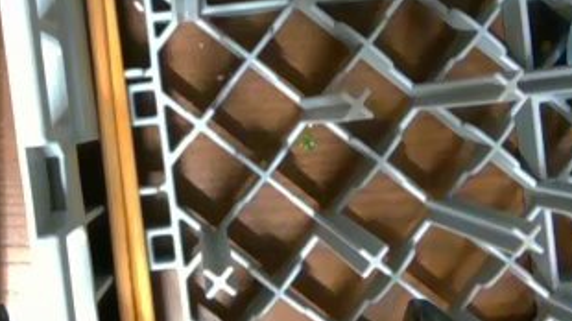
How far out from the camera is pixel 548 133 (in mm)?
305

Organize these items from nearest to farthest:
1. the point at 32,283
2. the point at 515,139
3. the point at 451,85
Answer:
the point at 451,85
the point at 32,283
the point at 515,139

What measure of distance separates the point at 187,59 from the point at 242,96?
0.032 meters

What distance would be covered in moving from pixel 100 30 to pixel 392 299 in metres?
0.188

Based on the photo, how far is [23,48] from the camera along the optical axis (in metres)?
0.180

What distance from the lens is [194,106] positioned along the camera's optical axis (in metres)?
0.282

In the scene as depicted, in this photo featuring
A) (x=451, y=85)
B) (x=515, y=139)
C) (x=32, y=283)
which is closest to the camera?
(x=451, y=85)

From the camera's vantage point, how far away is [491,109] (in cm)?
29.9

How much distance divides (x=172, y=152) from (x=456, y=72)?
0.140 m

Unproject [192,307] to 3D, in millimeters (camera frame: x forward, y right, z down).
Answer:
(288, -45, 70)

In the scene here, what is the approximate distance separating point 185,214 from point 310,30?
10.6 cm

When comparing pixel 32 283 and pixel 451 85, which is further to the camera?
pixel 32 283

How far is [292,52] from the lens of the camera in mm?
289

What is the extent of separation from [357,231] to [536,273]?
0.113m

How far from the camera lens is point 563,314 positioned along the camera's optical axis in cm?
29.2

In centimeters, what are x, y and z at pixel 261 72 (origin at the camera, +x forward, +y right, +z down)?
(27.4, -1.2, -4.0)

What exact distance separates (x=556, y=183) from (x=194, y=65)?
0.577ft

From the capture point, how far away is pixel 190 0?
263mm

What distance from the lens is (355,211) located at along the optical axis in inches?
11.71

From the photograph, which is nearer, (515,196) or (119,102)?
(119,102)

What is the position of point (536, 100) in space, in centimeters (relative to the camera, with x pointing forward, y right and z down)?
(29.4, 11.5, -2.8)

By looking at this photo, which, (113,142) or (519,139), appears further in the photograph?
(519,139)

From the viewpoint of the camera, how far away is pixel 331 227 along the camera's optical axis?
0.257 m
